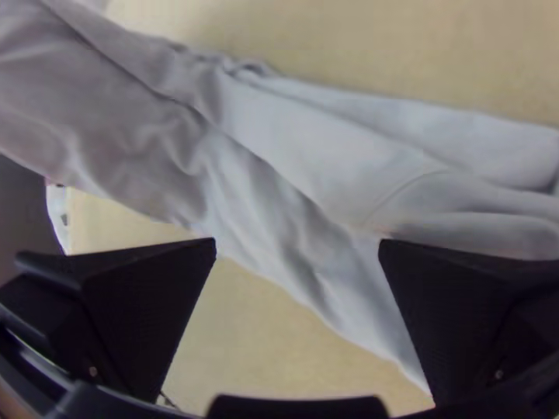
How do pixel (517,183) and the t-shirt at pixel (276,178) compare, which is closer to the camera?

pixel (517,183)

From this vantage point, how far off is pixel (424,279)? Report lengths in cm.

7.1 cm

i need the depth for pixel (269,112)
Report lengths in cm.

14.8 cm

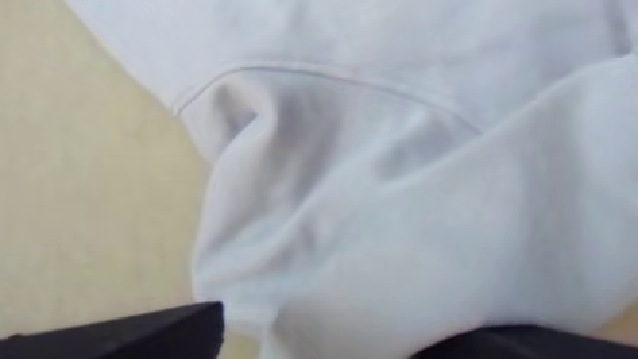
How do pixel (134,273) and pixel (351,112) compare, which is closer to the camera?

pixel (351,112)

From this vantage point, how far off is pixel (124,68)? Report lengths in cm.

17.3 cm

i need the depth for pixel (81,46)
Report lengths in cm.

17.9 cm

